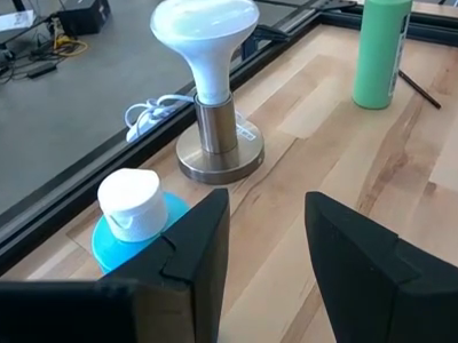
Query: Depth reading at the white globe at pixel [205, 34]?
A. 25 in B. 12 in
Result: B. 12 in
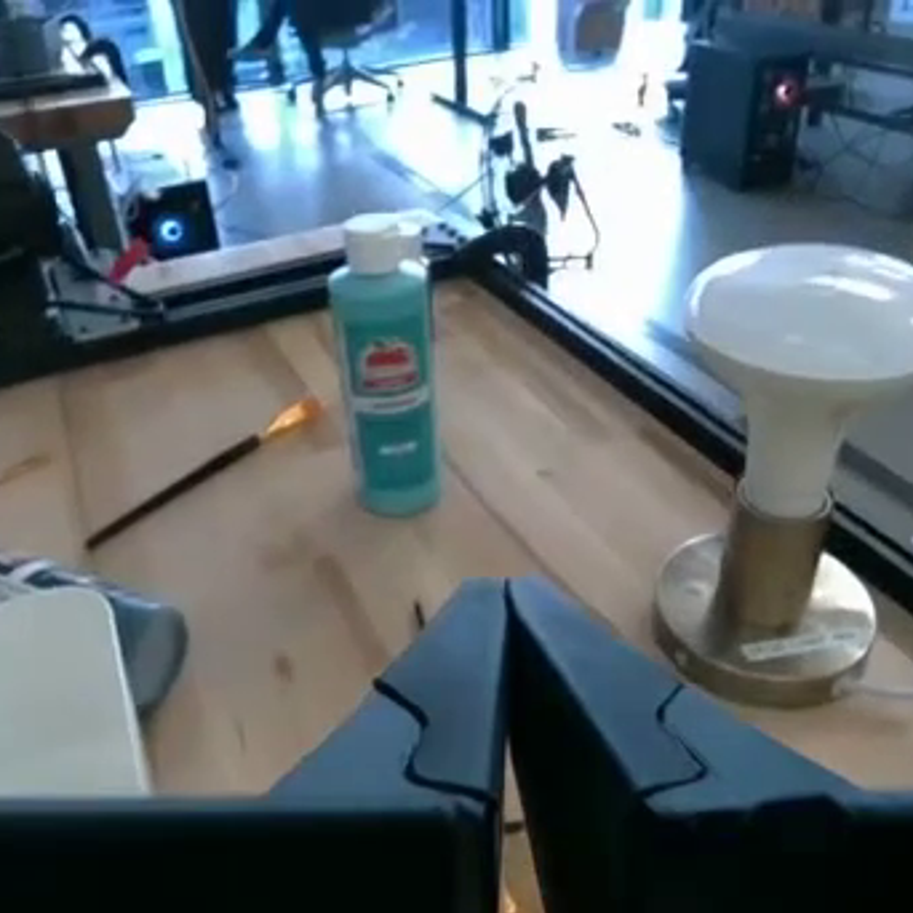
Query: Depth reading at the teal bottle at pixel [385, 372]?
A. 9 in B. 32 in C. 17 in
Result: C. 17 in
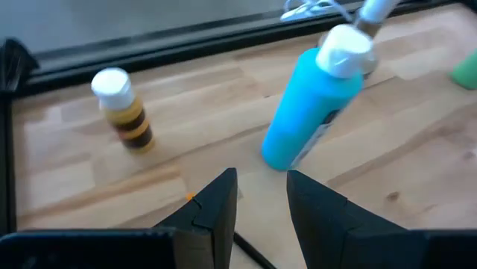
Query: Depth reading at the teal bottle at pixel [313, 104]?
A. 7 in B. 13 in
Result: A. 7 in
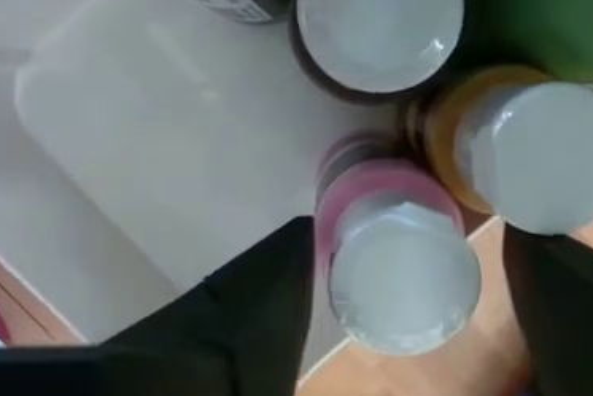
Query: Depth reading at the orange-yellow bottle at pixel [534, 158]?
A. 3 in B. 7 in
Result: A. 3 in
